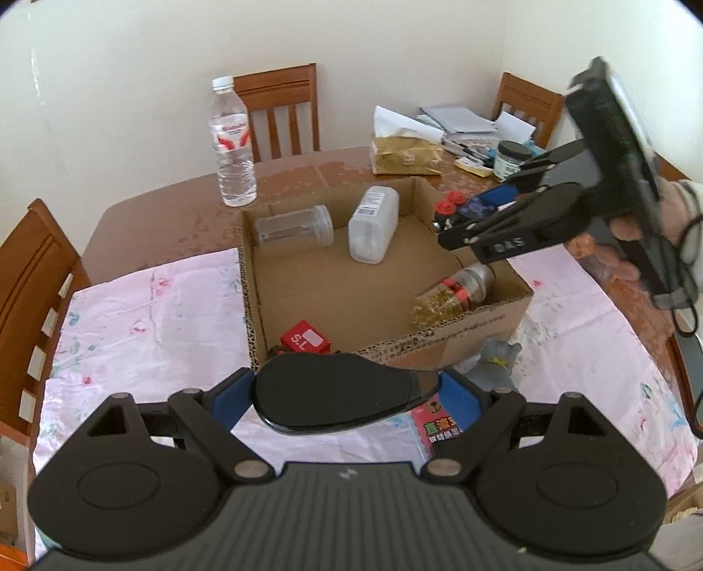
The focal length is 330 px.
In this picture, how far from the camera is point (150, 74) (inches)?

approximately 32.4 inches

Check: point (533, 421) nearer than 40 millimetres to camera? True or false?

false

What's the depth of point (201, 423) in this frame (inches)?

approximately 2.9 inches

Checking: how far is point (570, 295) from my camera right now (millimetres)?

approximately 363 millimetres

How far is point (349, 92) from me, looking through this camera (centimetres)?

approximately 114.7 centimetres

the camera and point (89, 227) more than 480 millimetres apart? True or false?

true

